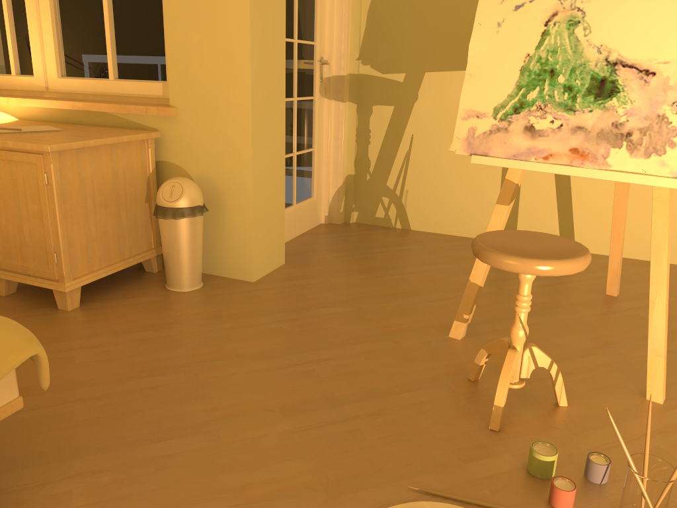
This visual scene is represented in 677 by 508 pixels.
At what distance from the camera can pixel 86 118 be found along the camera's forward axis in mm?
3100

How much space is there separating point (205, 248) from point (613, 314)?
200cm

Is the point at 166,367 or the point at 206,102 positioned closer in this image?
the point at 166,367

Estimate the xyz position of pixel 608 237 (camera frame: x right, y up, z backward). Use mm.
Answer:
(1648, 99, -3577)

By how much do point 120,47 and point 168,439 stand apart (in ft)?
7.32

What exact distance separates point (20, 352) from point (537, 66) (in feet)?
6.17

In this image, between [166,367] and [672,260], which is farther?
[672,260]

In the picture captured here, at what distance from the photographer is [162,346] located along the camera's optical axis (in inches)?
88.8

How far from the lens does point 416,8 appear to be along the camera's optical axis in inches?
144

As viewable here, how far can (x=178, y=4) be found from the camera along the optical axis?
2715 millimetres

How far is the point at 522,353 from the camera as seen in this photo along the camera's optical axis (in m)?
1.89

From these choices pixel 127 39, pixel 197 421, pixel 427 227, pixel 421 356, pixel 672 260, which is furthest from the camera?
pixel 427 227

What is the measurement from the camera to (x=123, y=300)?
106 inches

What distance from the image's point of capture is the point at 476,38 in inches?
88.4

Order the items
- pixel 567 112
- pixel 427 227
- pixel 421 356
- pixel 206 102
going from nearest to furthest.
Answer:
1. pixel 567 112
2. pixel 421 356
3. pixel 206 102
4. pixel 427 227

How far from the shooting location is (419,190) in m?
3.96

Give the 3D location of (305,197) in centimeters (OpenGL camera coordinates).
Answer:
(-22, 37, -387)

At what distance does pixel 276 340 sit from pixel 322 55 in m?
2.18

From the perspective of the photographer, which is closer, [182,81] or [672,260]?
[182,81]

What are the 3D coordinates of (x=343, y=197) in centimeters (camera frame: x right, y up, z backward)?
(3, 40, -412)

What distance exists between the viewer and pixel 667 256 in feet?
6.35

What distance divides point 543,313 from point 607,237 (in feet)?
3.93

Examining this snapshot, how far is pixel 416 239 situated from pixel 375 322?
1378 mm
